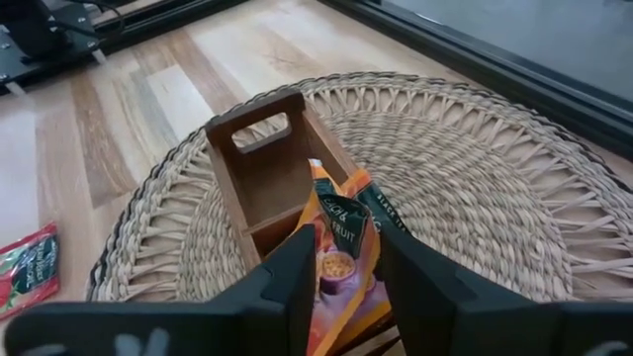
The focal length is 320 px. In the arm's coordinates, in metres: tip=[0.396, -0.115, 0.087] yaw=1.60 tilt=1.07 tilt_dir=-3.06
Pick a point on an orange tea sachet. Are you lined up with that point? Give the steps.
Orange tea sachet: pixel (339, 237)
Spot straight below the gripper: (350, 256)
Gap right in the image ~ -0.004 m
Gap up in the image ~ 0.008 m
Image right, in the arm's axes = (cos(yaw), sin(yaw)) = (cos(1.60), sin(1.60)) = (-0.029, 1.000)
Image up, in the arm's axes = (-sin(yaw), cos(yaw)) = (-1.000, -0.029)
Move = gap right * image right + gap up * image up = -0.004 * (-0.029, 1.000) + 0.008 * (-1.000, -0.029) = (-0.008, -0.004) m
Goal = tip + move = (0.396, -0.115) + (-0.008, -0.004) = (0.388, -0.119) m
Length of the move = sqrt((-0.008)**2 + (-0.004)**2) = 0.009 m
Lined up (within 0.02 m)? 0.009 < 0.02, so yes
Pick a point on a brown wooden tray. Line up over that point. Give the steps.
Brown wooden tray: pixel (259, 173)
Spot straight below the gripper: (350, 256)
Gap right in the image ~ -0.065 m
Gap up in the image ~ 0.108 m
Image right, in the arm's axes = (cos(yaw), sin(yaw)) = (cos(1.60), sin(1.60)) = (-0.029, 1.000)
Image up, in the arm's axes = (-sin(yaw), cos(yaw)) = (-1.000, -0.029)
Move = gap right * image right + gap up * image up = -0.065 * (-0.029, 1.000) + 0.108 * (-1.000, -0.029) = (-0.106, -0.068) m
Goal = tip + move = (0.396, -0.115) + (-0.106, -0.068) = (0.290, -0.183) m
Length of the move = sqrt((-0.106)**2 + (-0.068)**2) = 0.126 m
Lined up already (within 0.02 m)? 0.126 >= 0.02, so no
